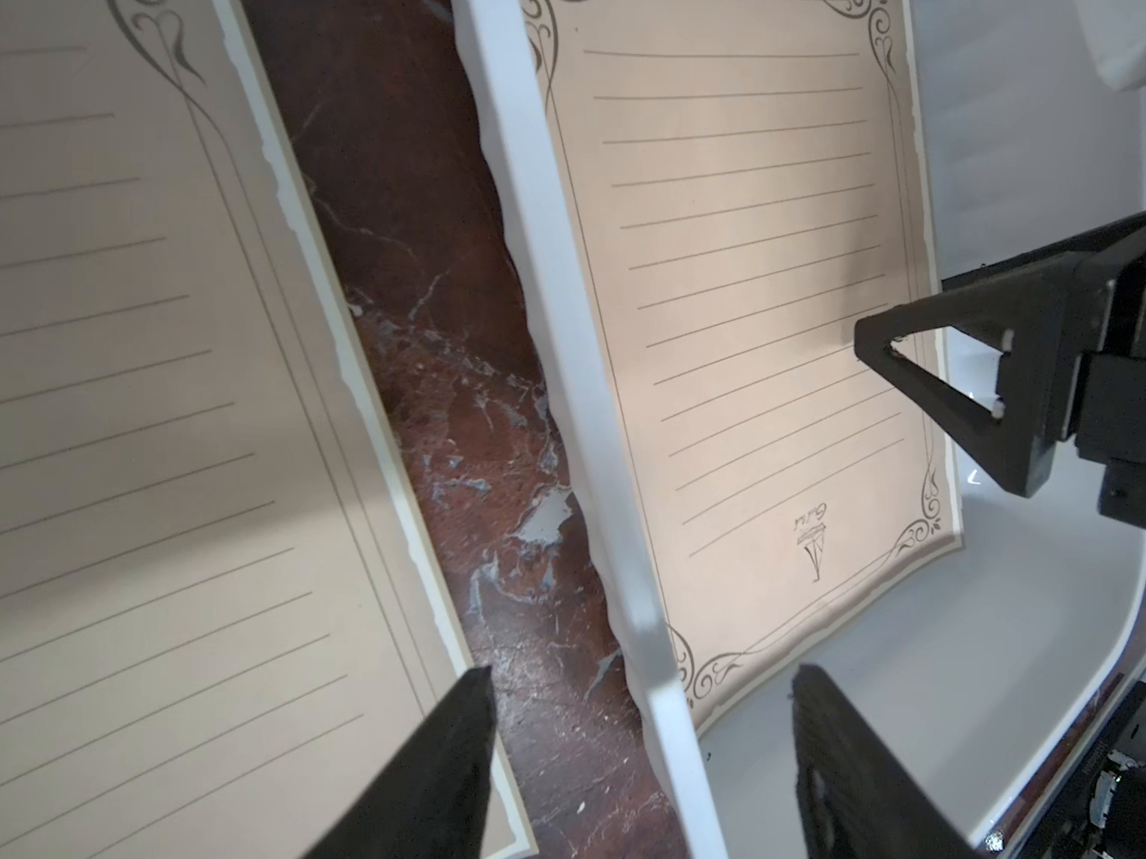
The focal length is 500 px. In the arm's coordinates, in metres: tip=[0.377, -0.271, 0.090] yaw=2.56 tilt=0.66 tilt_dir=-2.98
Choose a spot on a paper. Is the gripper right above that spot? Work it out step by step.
Paper: at (194, 639)
Where the gripper would land: (632, 680)
Offset right in the image ~ -0.082 m
Offset up in the image ~ -0.003 m
Image right, in the arm's axes = (cos(yaw), sin(yaw)) = (cos(2.56), sin(2.56)) = (-0.836, 0.549)
Image up, in the arm's axes = (-sin(yaw), cos(yaw)) = (-0.549, -0.836)
Move = offset right * image right + offset up * image up = -0.082 * (-0.836, 0.549) + (-0.003) * (-0.549, -0.836) = (0.070, -0.043) m
Goal = tip + move = (0.377, -0.271) + (0.070, -0.043) = (0.447, -0.314) m
Distance to move = sqrt(0.070**2 + (-0.043)**2) = 0.082 m
Lined up (within 0.02 m)? 0.082 >= 0.02, so no
